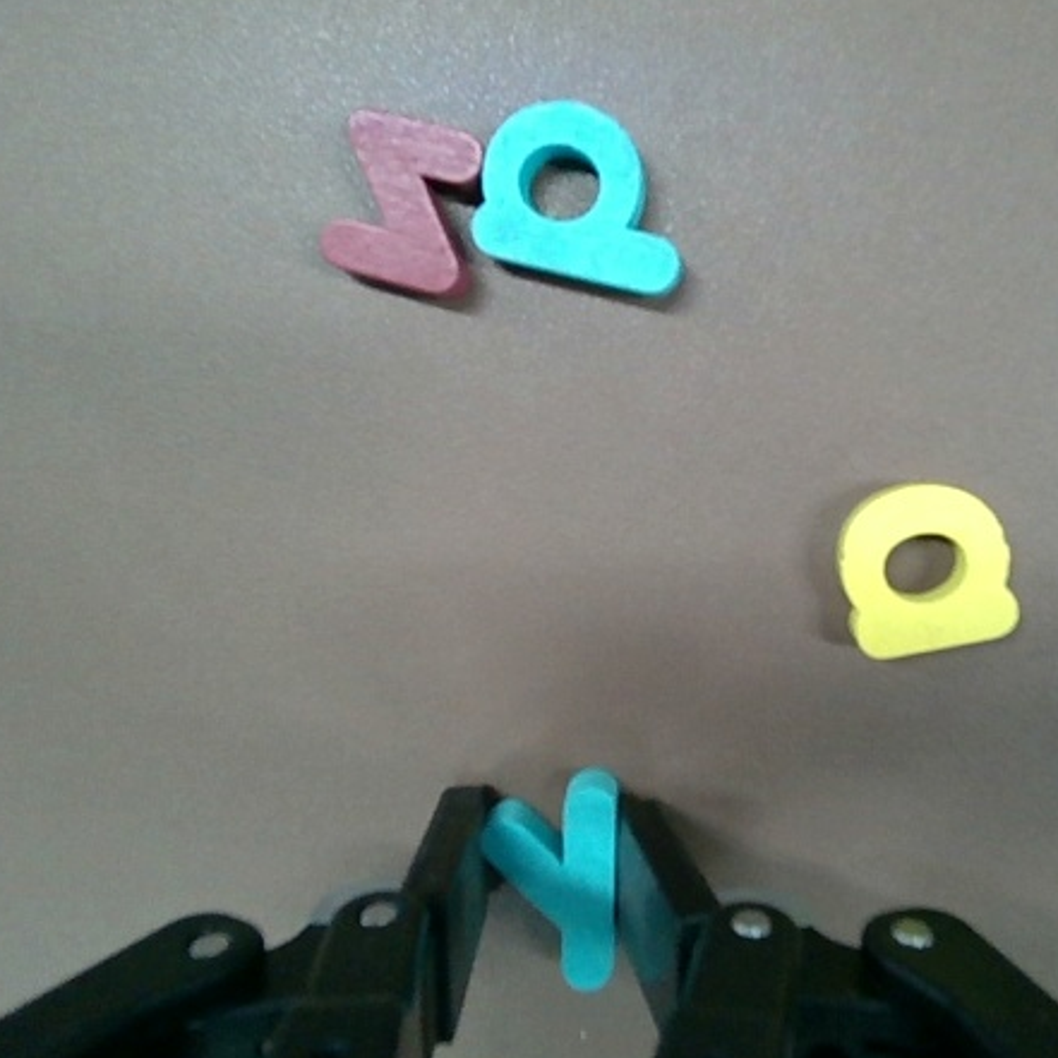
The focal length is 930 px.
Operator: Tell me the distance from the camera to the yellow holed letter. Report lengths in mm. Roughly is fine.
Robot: 138
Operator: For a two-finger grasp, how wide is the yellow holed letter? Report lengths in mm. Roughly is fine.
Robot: 24
